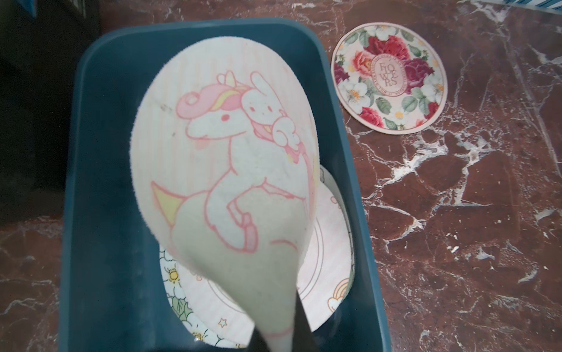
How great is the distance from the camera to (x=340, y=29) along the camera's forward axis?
1.024 feet

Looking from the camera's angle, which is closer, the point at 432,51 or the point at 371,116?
the point at 371,116

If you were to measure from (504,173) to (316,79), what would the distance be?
30.0cm

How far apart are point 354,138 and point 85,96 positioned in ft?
0.987

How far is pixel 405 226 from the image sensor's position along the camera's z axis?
0.848ft

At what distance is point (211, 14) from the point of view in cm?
30.1

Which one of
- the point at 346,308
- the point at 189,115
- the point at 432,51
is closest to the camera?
the point at 189,115

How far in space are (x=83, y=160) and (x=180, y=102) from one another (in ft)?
0.550

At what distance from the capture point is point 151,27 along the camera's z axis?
204 mm

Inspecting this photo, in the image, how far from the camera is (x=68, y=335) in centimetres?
14.6

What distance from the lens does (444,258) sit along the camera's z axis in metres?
0.254

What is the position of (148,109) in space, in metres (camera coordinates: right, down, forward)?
(-0.052, -0.024, 0.079)

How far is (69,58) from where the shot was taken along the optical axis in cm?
20.2

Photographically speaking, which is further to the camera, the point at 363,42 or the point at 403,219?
the point at 363,42

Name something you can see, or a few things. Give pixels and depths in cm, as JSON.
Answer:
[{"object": "pale pink unicorn coaster", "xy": [224, 144], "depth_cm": 7.5}]

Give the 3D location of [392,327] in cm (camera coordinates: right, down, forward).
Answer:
(12.9, 16.4, 23.3)

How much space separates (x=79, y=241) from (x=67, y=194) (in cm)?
3.8

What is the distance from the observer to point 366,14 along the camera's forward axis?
12.69 inches
